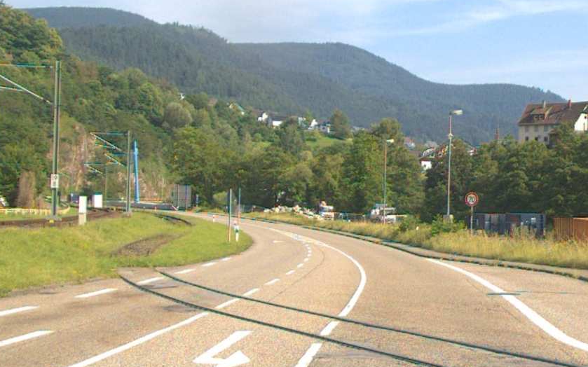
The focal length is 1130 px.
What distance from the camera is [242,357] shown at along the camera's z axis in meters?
12.6

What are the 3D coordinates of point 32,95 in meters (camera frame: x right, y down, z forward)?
(-12.28, -3.94, 56.25)

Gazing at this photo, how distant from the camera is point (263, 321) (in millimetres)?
17614

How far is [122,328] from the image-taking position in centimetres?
1681

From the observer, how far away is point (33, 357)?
1313cm

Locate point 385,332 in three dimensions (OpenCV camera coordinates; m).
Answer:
(1.25, 1.94, 15.43)

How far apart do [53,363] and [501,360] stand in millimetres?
4775

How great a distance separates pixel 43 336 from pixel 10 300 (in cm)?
824

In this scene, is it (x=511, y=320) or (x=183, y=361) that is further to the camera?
(x=511, y=320)

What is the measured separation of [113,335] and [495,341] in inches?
204

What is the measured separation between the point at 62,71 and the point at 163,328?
4133 centimetres

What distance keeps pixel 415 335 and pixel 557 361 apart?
124 inches

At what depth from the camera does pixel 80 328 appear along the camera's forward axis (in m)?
16.8

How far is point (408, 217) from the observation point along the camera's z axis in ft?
259

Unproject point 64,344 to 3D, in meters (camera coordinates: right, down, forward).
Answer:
(-2.84, 1.92, 14.62)

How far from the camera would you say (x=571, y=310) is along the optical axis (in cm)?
1954

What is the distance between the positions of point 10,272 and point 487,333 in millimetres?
16362

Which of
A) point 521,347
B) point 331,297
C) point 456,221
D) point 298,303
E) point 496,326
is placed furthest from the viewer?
point 456,221

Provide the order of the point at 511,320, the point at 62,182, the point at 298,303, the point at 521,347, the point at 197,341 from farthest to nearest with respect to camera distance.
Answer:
the point at 62,182 → the point at 298,303 → the point at 511,320 → the point at 197,341 → the point at 521,347

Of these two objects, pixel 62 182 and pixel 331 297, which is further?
pixel 62 182

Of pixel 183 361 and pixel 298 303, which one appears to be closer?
pixel 183 361

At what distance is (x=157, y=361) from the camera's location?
1243 cm

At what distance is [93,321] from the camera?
18.2m
